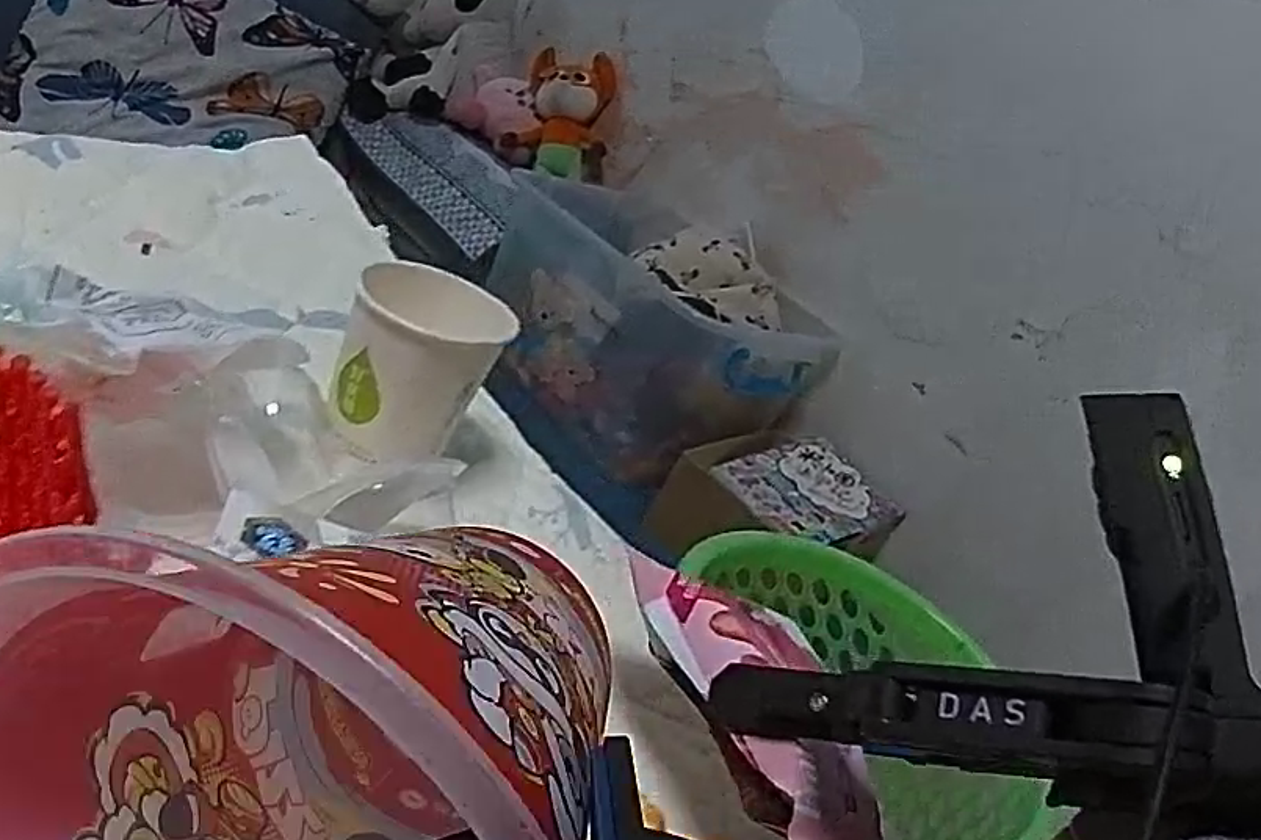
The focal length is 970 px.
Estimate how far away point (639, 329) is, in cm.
112.5
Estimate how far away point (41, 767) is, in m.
0.125
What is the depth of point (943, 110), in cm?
110.5
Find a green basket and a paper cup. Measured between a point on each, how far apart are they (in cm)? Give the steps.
Green basket: at (990, 823), depth ≈ 52.7 cm
Paper cup: at (423, 334), depth ≈ 35.7 cm
Gap across the image ≈ 40.5 cm
Depth gap = 52.7 − 35.7 = 17.0 cm
Total distance = √(gap across the image² + depth gap²) = √(40.5² + 17.0²) = 43.9 cm
